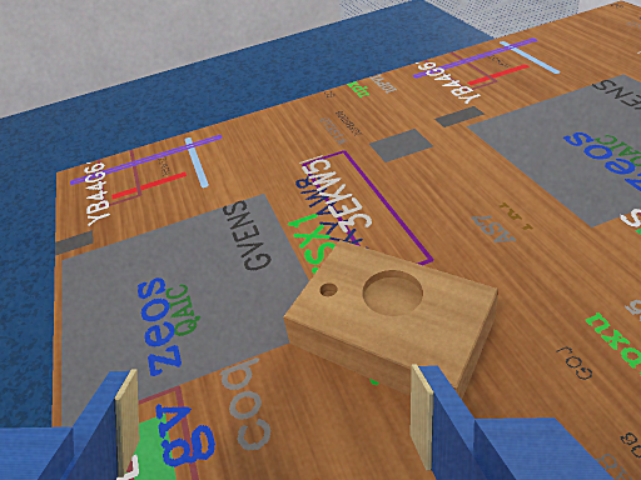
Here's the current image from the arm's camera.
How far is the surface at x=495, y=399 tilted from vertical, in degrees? 90
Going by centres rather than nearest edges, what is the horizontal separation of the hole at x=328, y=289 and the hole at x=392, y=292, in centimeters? 2.4
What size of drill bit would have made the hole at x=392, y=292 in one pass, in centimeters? 2.2
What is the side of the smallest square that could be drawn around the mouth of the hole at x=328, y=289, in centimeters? 0.7
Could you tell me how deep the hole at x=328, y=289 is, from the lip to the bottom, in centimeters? 0.5
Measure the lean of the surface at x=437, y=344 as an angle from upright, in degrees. 90
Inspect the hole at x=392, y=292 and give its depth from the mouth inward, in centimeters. 0.4
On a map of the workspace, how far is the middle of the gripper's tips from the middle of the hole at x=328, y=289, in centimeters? 6.5
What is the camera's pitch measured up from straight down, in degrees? 47
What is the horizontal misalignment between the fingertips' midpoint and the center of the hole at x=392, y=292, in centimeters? 7.0
